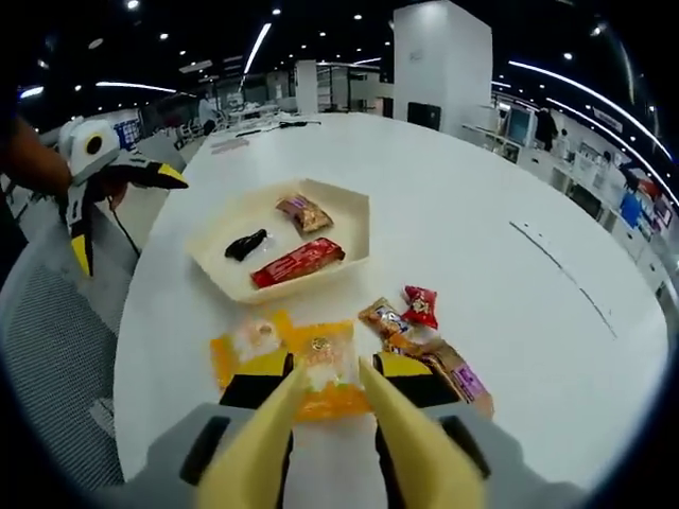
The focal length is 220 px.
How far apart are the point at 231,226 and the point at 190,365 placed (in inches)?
7.28

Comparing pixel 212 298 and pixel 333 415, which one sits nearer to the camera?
pixel 333 415

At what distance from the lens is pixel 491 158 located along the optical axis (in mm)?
637

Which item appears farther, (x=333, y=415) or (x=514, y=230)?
(x=514, y=230)

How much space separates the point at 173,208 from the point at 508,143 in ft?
8.398

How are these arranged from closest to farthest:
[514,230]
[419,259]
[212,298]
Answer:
[212,298], [419,259], [514,230]

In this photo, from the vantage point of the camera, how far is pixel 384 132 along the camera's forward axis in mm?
811

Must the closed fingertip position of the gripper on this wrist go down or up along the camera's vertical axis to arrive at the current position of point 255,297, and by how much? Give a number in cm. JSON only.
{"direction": "up", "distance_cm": 2.4}

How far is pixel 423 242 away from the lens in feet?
0.833

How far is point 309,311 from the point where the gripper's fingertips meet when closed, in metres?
0.068

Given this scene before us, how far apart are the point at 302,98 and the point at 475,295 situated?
664.5 centimetres

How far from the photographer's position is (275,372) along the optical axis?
8.3 cm

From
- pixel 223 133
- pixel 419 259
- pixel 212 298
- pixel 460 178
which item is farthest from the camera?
pixel 223 133

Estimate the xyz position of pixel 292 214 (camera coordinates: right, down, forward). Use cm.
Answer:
(-5.4, -5.4, 27.4)

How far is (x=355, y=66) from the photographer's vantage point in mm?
4425

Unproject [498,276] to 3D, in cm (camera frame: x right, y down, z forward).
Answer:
(18.7, 2.2, 20.8)

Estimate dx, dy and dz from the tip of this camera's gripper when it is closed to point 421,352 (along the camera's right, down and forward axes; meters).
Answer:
(0.050, 0.013, 0.013)

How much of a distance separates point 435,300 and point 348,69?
22.025 feet

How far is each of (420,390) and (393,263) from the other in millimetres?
168

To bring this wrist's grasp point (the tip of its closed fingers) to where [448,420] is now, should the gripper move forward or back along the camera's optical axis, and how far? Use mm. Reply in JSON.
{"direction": "back", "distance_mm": 79}

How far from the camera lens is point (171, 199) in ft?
1.262

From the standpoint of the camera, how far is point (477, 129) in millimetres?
1763

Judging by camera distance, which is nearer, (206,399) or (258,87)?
(206,399)

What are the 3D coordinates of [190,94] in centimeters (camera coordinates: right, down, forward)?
(-410.9, -460.6, 403.7)

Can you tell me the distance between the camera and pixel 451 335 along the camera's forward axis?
0.162 metres

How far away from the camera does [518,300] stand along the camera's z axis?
18.0 centimetres

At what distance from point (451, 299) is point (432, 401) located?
0.150 metres
